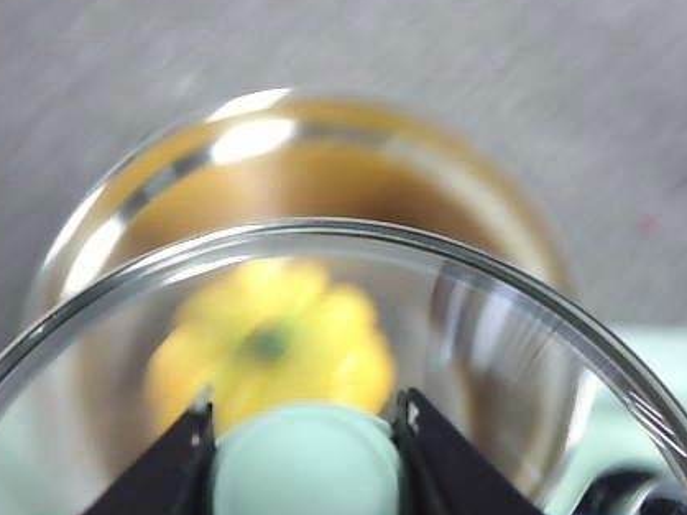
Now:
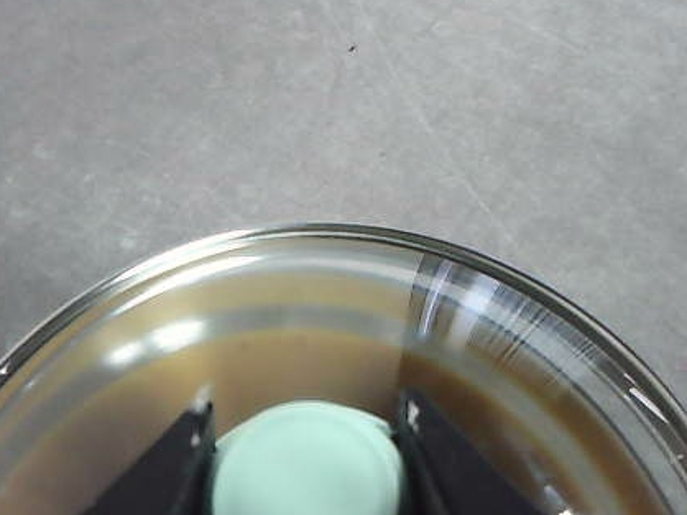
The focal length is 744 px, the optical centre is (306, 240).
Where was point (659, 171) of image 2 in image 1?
[648, 59]
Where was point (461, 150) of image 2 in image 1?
[478, 26]
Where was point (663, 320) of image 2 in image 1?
[627, 182]
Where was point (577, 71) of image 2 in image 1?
out of view
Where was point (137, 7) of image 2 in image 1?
out of view
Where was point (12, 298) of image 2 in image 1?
[88, 121]
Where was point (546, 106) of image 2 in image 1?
out of view
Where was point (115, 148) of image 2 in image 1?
[174, 0]
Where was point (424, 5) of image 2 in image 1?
out of view
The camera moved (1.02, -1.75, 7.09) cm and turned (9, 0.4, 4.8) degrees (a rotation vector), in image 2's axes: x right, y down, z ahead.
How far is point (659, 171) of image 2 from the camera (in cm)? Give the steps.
Same point in image 1: (648, 59)
Lens distortion: small
Corrected for the turn = (648, 59) rotated by (-9, -0.4, -4.8) degrees = (621, 153)
Shift in x = 621 - 659 = -38 px
Pixels from centre = 621 - 306 = 315 px
Depth = (focal length * move right - pixels from centre * move ahead) / shift = (744 * 1.02 - 315 * 7.09) / (-38) = (758.88 - 2233.35) / (-38) = -1474.47 / (-38) = 38.8 cm
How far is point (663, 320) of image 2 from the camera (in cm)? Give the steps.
Same point in image 1: (627, 182)
Lens distortion: small
Corrected for the turn = (627, 182) rotated by (-9, -0.4, -4.8) degrees = (619, 273)
Shift in y = 273 - 320 = -47 px
Pixels from centre = 273 - 240 = 33 px
Depth = (focal length * move down - pixels from centre * move ahead) / shift = (744 * (-1.75) - 33 * 7.09) / (-47) = (-1302 - 233.97) / (-47) = -1535.97 / (-47) = 32.7 cm
